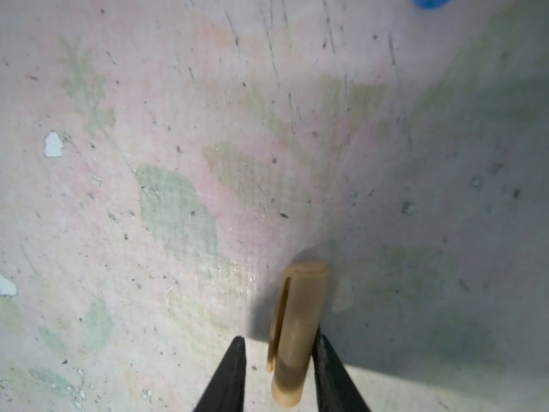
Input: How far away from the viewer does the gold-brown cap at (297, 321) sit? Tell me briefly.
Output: Close to 9 centimeters.
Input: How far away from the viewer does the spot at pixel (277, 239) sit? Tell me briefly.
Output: Close to 9 centimeters.
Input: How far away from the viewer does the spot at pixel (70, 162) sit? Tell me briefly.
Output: Close to 10 centimeters.
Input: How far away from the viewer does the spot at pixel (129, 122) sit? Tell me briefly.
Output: Close to 9 centimeters.
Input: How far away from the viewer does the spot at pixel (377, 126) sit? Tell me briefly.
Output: Close to 7 centimeters.
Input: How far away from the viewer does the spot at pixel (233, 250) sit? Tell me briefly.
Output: Close to 9 centimeters.
